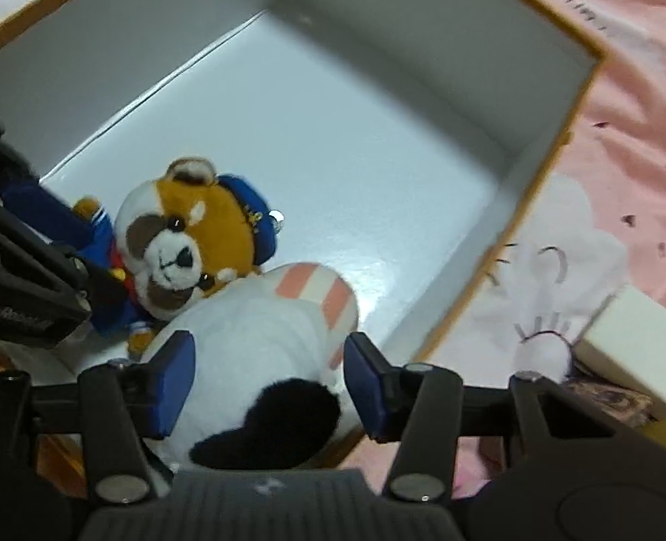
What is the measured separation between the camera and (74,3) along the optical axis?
7.15 inches

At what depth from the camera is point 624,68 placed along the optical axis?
1.182 ft

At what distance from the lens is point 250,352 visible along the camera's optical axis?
0.462ft

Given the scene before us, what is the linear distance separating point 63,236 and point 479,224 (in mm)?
228

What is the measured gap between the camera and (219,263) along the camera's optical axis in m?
0.211

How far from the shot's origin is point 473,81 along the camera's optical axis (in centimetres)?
29.5

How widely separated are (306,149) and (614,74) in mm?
294

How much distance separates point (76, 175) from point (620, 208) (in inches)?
13.97

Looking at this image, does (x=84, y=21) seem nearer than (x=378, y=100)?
Yes

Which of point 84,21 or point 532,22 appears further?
point 532,22

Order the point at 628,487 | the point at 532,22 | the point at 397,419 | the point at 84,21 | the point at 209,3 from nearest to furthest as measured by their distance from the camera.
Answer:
1. the point at 628,487
2. the point at 397,419
3. the point at 84,21
4. the point at 532,22
5. the point at 209,3

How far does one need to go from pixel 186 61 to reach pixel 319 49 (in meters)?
0.092

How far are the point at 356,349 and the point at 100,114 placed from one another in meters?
0.223

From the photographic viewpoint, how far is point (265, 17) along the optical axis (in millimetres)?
323

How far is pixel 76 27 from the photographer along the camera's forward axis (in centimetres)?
19.4

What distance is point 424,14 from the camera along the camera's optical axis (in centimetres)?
27.9

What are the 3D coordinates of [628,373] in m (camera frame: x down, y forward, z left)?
(0.062, 0.247, -0.170)

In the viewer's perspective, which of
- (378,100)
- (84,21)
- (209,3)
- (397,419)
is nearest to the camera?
(397,419)

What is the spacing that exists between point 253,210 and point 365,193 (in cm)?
8.7

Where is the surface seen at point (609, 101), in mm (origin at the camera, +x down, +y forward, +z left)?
(-138, 368, -244)

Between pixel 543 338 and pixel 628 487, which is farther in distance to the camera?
pixel 543 338

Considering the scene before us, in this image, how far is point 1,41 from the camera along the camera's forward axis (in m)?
0.162

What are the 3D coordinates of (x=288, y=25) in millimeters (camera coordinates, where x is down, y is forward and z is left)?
(-174, 324, 29)
